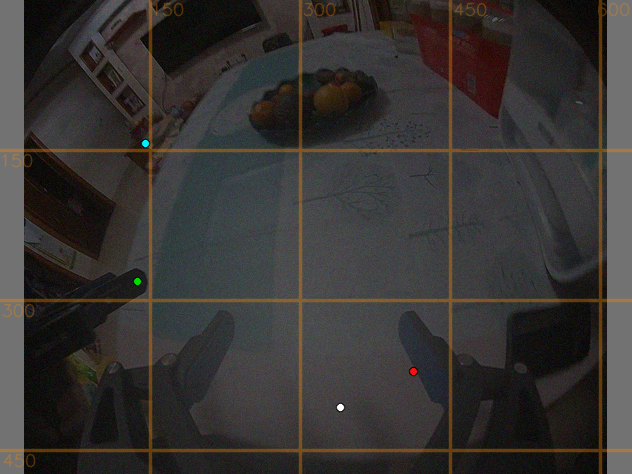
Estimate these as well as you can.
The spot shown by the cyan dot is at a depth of 120.0 cm.
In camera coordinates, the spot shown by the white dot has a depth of 16.8 cm.
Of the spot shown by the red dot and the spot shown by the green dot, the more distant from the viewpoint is the spot shown by the red dot.
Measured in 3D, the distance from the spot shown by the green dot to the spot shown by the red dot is 23.3 cm.
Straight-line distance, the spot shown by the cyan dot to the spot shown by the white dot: 196.5 cm.
